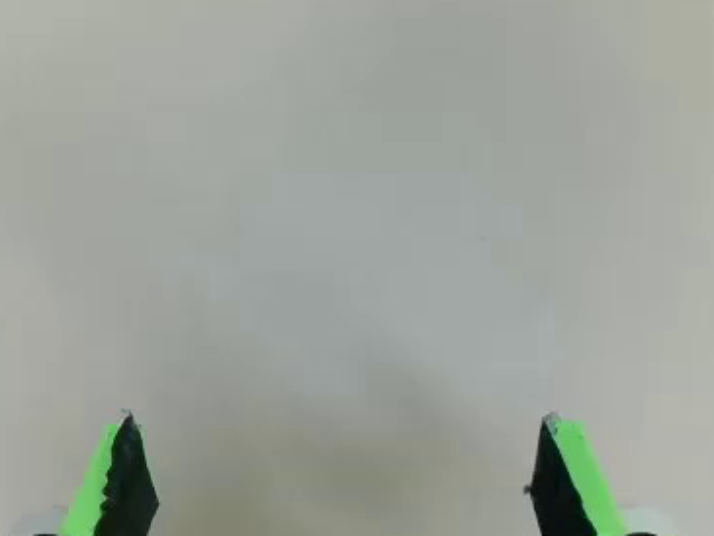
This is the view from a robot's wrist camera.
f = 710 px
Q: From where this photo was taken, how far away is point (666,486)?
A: 27.0 cm
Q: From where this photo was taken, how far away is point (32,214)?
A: 23.8 cm
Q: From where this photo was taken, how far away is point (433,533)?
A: 25.1 cm
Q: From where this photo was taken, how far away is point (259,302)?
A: 25.0 cm
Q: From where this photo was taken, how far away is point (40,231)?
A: 23.8 cm
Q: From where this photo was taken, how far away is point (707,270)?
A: 28.4 cm
